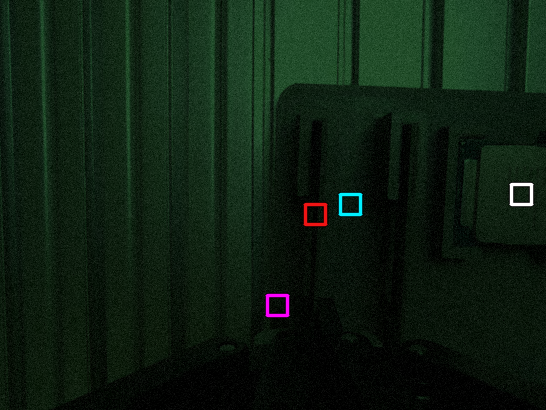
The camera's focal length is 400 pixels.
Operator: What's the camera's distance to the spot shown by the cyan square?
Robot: Approx. 17.9 cm
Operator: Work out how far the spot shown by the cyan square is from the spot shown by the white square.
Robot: Approx. 7.1 cm
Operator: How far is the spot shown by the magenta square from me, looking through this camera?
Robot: Approx. 18.4 cm
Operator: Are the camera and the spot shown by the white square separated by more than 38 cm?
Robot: No
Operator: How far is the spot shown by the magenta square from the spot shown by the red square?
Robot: Approx. 4.9 cm
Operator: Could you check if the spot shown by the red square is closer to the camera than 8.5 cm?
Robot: No
